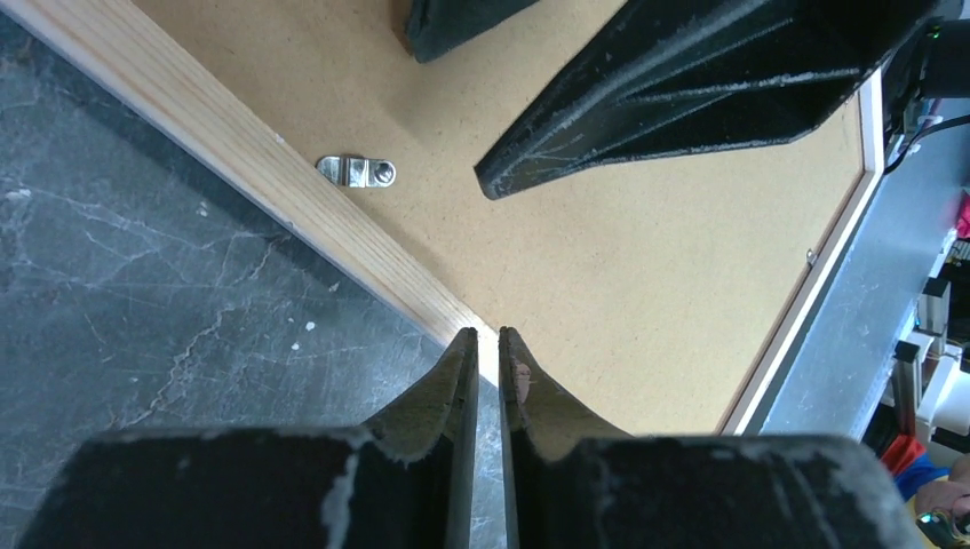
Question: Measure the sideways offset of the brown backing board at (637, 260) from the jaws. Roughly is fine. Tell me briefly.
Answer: Estimate: 7 cm right.

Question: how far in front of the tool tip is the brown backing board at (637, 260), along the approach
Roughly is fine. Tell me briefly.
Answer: Around 7 cm to go.

